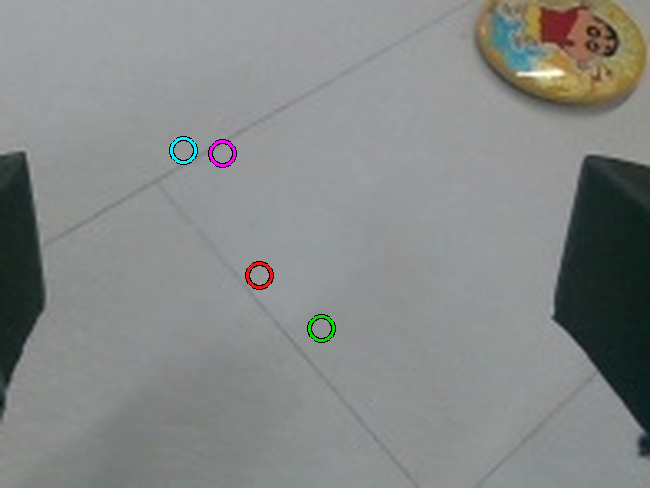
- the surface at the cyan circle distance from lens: 6.6 inches
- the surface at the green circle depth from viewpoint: 5.9 inches
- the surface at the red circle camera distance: 6.0 inches
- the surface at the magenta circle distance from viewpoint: 6.6 inches
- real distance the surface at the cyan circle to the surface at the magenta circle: 0.4 inches
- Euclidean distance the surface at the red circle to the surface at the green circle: 0.7 inches
